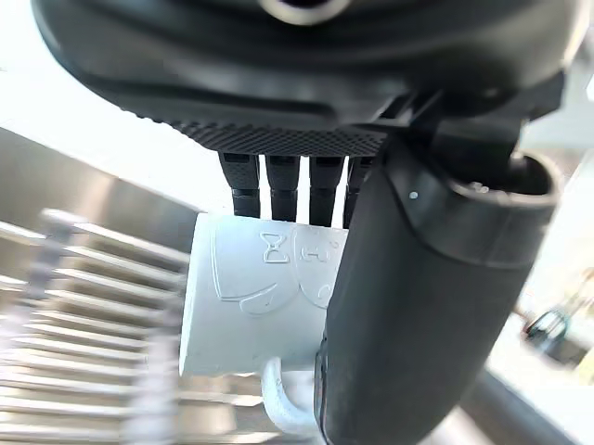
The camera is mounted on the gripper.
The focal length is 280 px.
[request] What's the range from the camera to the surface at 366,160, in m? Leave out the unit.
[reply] 0.102
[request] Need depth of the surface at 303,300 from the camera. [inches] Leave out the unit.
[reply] 4.0
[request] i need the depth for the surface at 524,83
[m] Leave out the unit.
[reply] 0.044
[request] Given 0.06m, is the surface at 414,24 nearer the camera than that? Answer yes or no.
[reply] Yes.
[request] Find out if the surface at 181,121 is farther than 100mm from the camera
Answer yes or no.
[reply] No.
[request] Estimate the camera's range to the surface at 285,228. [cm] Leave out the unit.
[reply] 10.6
